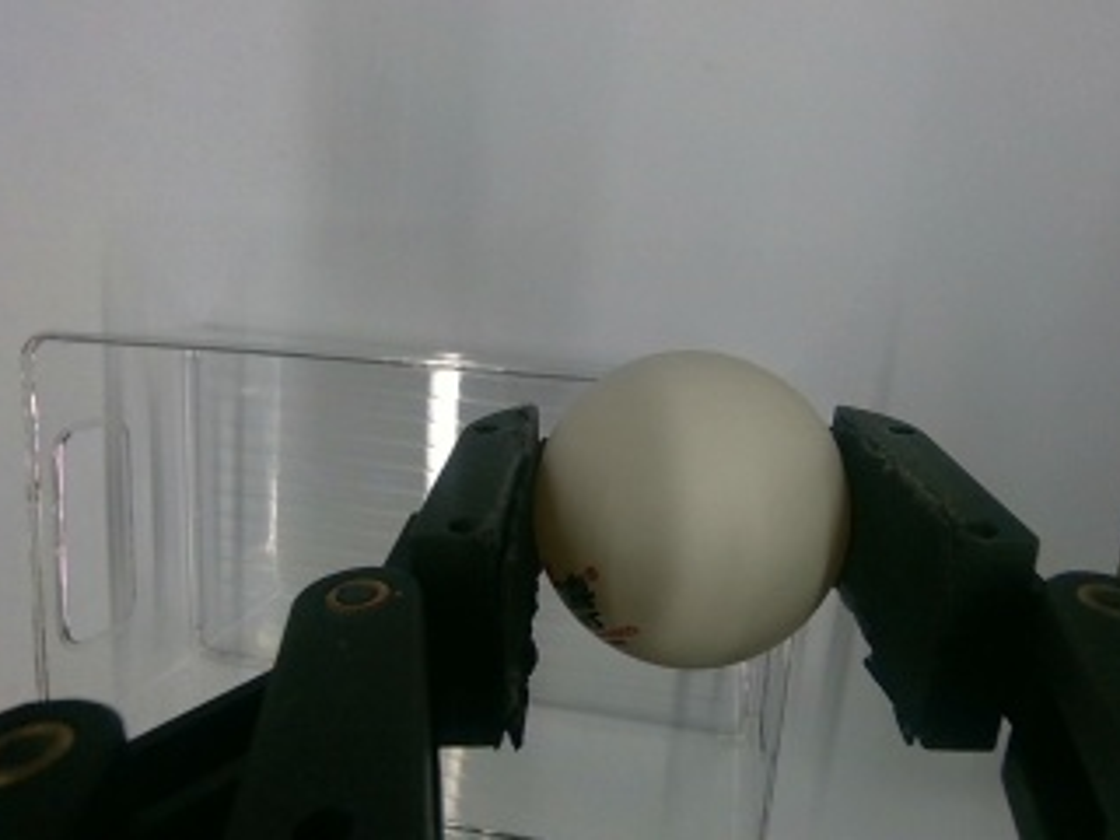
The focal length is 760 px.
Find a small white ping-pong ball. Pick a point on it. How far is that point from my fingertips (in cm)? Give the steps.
Where the fingertips would meet: at (684, 471), depth ≈ 11.4 cm
Small white ping-pong ball: at (687, 516), depth ≈ 7.4 cm
Ahead = object depth - fingertip depth = 7.4 - 11.4 = -4.0 cm
Right of the fingertips ≈ -0.3 cm
Down from the fingertips ≈ 0.2 cm
Total distance = sqrt(ahead^2 + right^2 + down^2) = sqrt((-4.0)^2 + (-0.3)^2 + 0.2^2) = 4.0 cm
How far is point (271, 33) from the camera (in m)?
0.30
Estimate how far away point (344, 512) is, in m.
0.33
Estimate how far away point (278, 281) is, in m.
0.32
